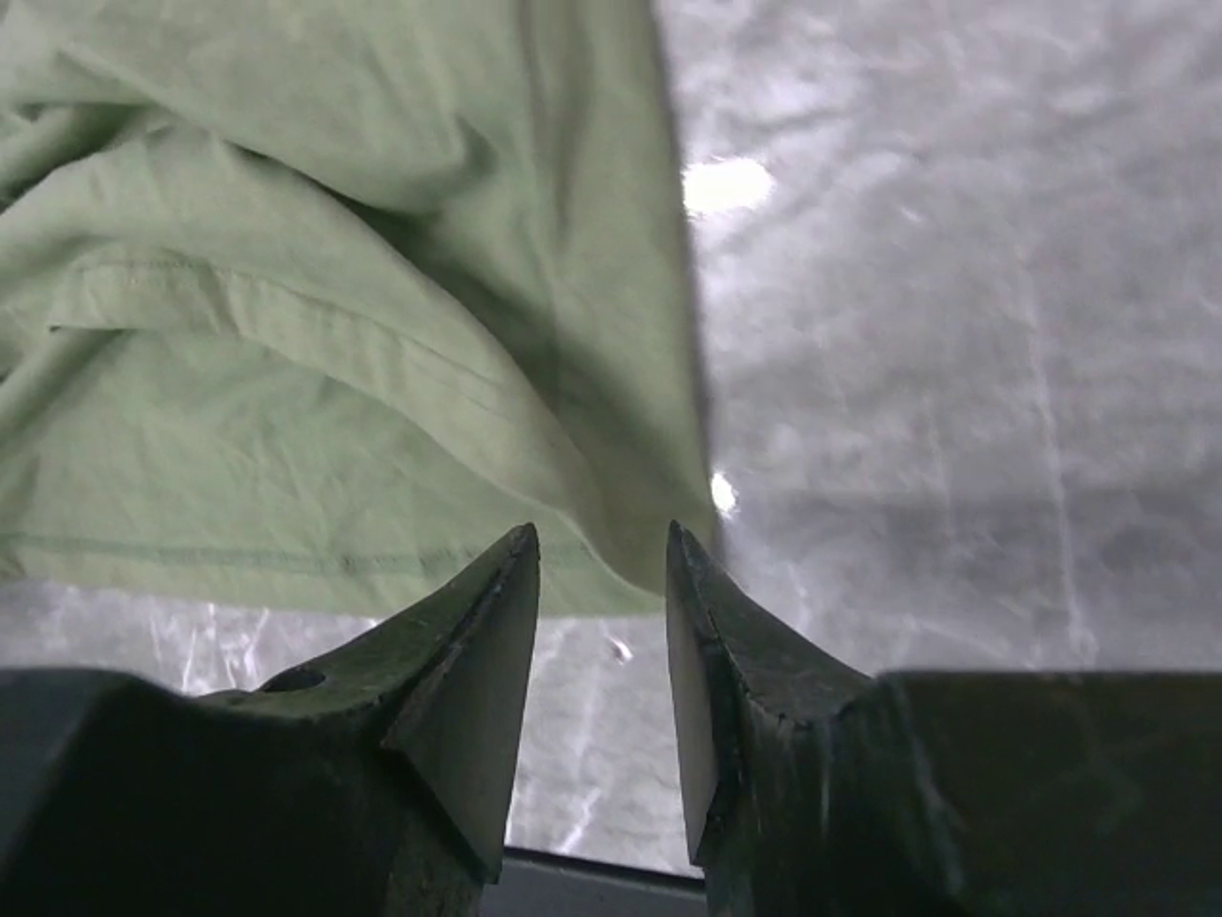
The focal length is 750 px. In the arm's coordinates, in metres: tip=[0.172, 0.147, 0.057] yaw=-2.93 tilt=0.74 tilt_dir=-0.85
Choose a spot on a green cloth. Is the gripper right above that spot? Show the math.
Green cloth: at (346, 316)
Going straight down, the gripper lands at: (684, 483)
Gap right in the picture ≈ -0.096 m
Gap up in the picture ≈ 0.041 m
Picture right, in the arm's axes = (cos(yaw), sin(yaw)) = (cos(-2.93), sin(-2.93)) = (-0.978, -0.210)
Picture up, in the arm's axes = (-sin(yaw), cos(yaw)) = (0.210, -0.978)
Move = gap right × picture right + gap up × picture up = -0.096 × (-0.978, -0.210) + 0.041 × (0.210, -0.978) = (0.102, -0.020) m
Target = tip + move = (0.172, 0.147) + (0.102, -0.020) = (0.274, 0.127) m
Distance to move = √(0.102² + (-0.020)²) = 0.104 m
Lined up (within 0.02 m)? 0.104 ≥ 0.02, so no
